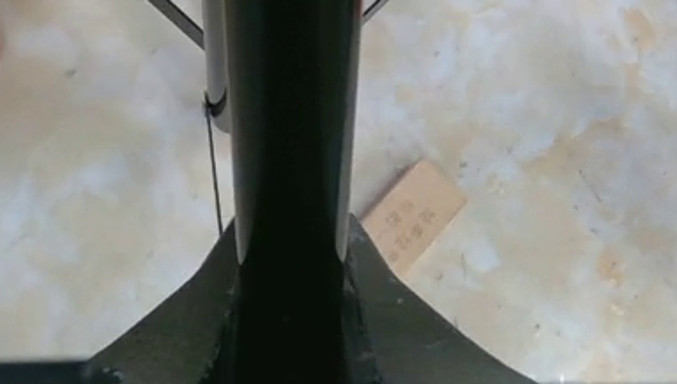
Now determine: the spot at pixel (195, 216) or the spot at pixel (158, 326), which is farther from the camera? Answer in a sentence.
Comparing how far the spot at pixel (195, 216) and the spot at pixel (158, 326) are from the camera, the farther is the spot at pixel (195, 216).
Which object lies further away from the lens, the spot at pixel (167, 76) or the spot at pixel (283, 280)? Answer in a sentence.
In terms of distance to the camera, between the spot at pixel (167, 76) and the spot at pixel (283, 280) the larger belongs to the spot at pixel (167, 76).
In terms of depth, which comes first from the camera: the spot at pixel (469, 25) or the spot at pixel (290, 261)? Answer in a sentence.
Between the spot at pixel (290, 261) and the spot at pixel (469, 25), the nearer to the camera turns out to be the spot at pixel (290, 261).
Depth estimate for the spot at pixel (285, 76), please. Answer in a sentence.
The image puts the spot at pixel (285, 76) at a depth of 0.073 m.
